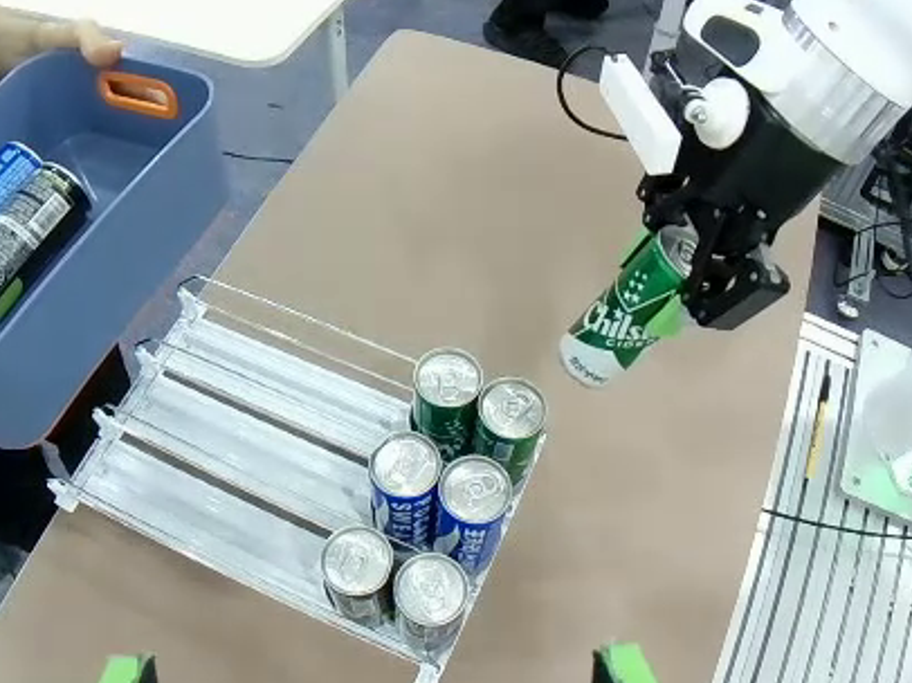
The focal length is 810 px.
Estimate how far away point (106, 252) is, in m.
0.500
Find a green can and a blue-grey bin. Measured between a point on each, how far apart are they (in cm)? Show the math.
Green can: at (636, 311), depth ≈ 51.8 cm
Blue-grey bin: at (7, 378), depth ≈ 46.6 cm
Gap across the image ≈ 40.4 cm
Depth gap = 51.8 - 46.6 = 5.2 cm
Total distance = sqrt(gap across the image^2 + depth gap^2) = sqrt(40.4^2 + 5.2^2) = 40.7 cm
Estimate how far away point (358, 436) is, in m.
0.732
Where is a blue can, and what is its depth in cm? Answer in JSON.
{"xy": [12, 165], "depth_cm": 54.3}
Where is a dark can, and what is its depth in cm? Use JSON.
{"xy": [39, 221], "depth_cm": 53.0}
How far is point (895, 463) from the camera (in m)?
0.831
